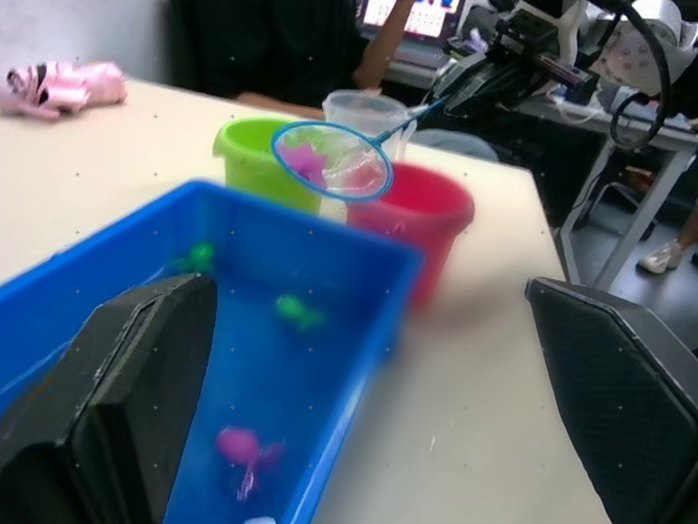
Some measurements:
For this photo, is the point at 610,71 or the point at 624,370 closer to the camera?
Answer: The point at 624,370.
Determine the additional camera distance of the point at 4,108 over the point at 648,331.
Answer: 21.9 inches.
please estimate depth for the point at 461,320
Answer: 16.1 inches.
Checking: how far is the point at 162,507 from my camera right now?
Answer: 2.8 inches.
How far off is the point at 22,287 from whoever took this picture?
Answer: 9.8 inches.
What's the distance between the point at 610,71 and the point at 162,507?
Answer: 18.8 inches.
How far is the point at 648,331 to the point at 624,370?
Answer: 0.3 inches.
